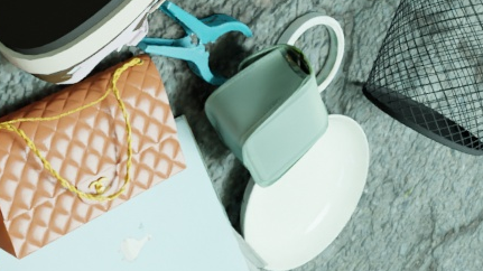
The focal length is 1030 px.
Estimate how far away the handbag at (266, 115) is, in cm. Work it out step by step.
Edges: (226, 146), (315, 75)
Real size: about 10.8 cm
Size in pixels = sqrt((315 - 226)^2 + (146 - 75)^2) = 114 px
Distance from the camera = focal length * real size / size in pixels = 1030 * 10.8 / 114 = 97.6 cm
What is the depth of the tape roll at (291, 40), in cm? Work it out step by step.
Edges: (289, 23), (335, 77)
Real size: about 7.2 cm
Size in pixels = sqrt((335 - 289)^2 + (77 - 23)^2) = 71 px
Distance from the camera = focal length * real size / size in pixels = 1030 * 7.2 / 71 = 104.5 cm
